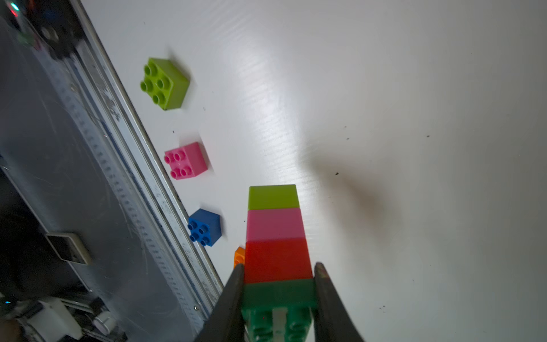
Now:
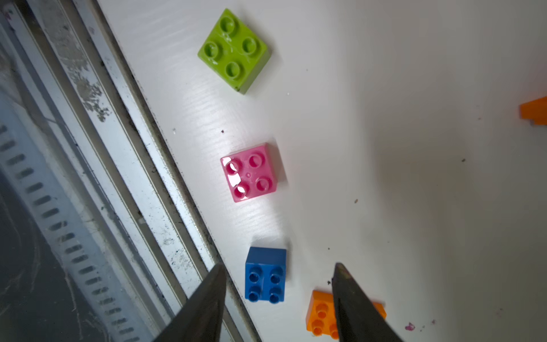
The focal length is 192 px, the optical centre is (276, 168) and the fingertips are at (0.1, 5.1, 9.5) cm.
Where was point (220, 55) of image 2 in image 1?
[150, 89]
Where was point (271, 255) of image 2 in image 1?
[208, 215]
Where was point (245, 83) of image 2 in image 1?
[169, 104]
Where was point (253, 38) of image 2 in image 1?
[163, 79]
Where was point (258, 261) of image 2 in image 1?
[194, 218]
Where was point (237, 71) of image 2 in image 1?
[158, 100]
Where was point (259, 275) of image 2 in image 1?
[193, 226]
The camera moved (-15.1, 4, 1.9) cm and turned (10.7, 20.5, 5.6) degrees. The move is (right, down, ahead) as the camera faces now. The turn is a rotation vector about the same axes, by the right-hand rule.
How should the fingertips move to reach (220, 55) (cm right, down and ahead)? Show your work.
Match in image 1: (150, 89)
Lens distortion: small
Corrected for the turn = (150, 89) rotated by (-10.7, -20.5, -5.6) degrees = (20, 126)
Shift in x = 20 − 220 = -200 px
Pixels from centre = 20 − 276 = -256 px
Depth = (focal length × move right − pixels from centre × move ahead) ÷ shift = (192 × (-15.1) − (-256) × 1.9) ÷ (-200) = (-2899.2 − (-486.4)) ÷ (-200) = -2412.8 ÷ (-200) = 12.1 cm
Right of the camera ≈ -3.5 cm
Down from the camera ≈ -6.6 cm
From the fingertips = (right, down, depth) − fingertips = (-3.5, -6.6, 12.1) − (0.1, 5.1, 9.5) = (-3.6, -11.7, 2.6) cm
Between the fingers? no
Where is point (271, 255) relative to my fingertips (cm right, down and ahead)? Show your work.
Match in image 1: (208, 215)
Lens distortion: small
Corrected for the turn = (208, 215) rotated by (-10.7, -20.5, -5.6) degrees = (114, 285)
Shift in x = 114 − 271 = -157 px
Pixels from centre = 114 − 276 = -162 px
Depth = (focal length × move right − pixels from centre × move ahead) ÷ shift = (192 × (-15.1) − (-162) × 1.9) ÷ (-157) = (-2899.2 − (-307.8)) ÷ (-157) = -2591.4 ÷ (-157) = 16.5 cm
Right of the camera ≈ -0.4 cm
Down from the camera ≈ 7.0 cm
From the fingertips = (right, down, depth) − fingertips = (-0.4, 7.0, 16.5) − (0.1, 5.1, 9.5) = (-0.5, 1.9, 7.0) cm
Between the fingers? no
